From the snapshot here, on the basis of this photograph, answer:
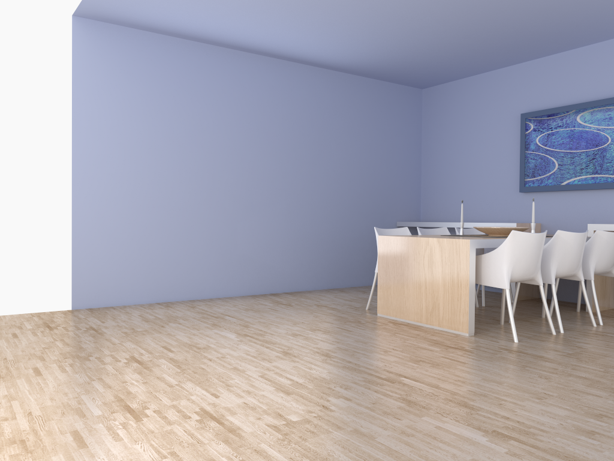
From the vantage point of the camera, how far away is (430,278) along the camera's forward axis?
4250 mm

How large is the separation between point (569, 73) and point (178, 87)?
414 centimetres

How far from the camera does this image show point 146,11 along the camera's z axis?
4741mm

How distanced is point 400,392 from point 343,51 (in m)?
4.21

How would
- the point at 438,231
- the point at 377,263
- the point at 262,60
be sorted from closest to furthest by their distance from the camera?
the point at 377,263 → the point at 438,231 → the point at 262,60

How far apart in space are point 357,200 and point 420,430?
4.81 m

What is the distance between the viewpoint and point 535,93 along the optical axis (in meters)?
6.03

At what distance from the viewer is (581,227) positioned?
5.60 meters

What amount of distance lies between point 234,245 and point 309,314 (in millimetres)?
1450

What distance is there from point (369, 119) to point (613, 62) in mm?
2767

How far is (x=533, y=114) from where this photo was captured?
5.98 metres

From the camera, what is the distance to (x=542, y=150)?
589 centimetres

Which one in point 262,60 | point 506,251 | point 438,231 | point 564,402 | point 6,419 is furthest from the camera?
point 262,60

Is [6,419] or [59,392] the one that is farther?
[59,392]

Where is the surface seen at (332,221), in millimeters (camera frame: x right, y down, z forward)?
(316, -108, 6601)

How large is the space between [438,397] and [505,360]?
92 centimetres

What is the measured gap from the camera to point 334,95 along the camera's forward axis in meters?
6.58

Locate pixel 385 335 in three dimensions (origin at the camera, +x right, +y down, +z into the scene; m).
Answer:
(0.58, 0.78, 3.93)

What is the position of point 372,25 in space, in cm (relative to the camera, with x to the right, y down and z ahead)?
(62, -194, 503)

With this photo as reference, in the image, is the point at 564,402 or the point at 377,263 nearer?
the point at 564,402

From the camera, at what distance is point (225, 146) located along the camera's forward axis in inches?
227

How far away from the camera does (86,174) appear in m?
4.96

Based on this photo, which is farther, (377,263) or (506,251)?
(377,263)
